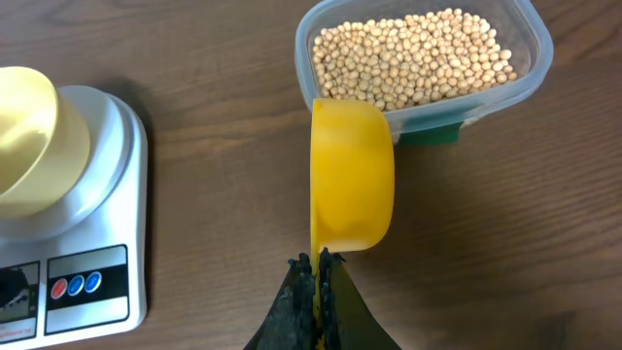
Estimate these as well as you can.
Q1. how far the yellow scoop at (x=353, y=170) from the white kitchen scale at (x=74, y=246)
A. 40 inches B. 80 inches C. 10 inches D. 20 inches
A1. C.

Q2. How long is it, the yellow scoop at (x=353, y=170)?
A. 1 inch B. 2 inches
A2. B.

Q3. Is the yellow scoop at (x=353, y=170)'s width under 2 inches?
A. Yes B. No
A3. A.

